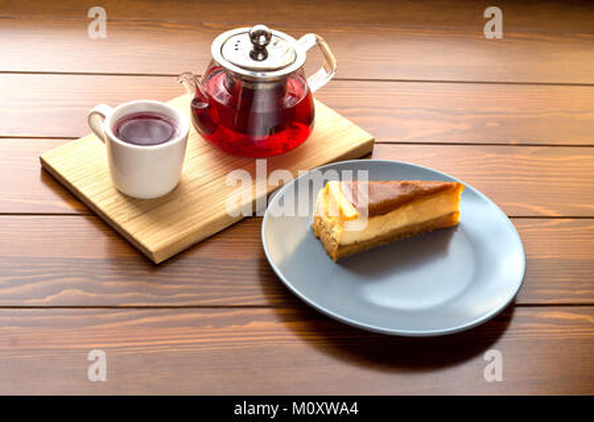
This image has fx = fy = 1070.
**Actual length of the grey plate, please. Give it in meters.**
The maximum extent of the grey plate is roughly 0.205 m.

**Along whichever side is longest, how long is the slice of cheesecake? Give it in meters.**
Taking its longest dimension, the slice of cheesecake measures about 0.119 m.

**What does the white ceramic mug measure across? Give it in meters.**
The span of the white ceramic mug from edge to edge is 0.076 m.

**the glass teapot, width
Give it in meters.**
The estimated width of the glass teapot is 0.129 m.

**For this image, determine the depth of the grey plate. Give it in meters.**
From the look of it, the grey plate is 0.853 m from the camera.

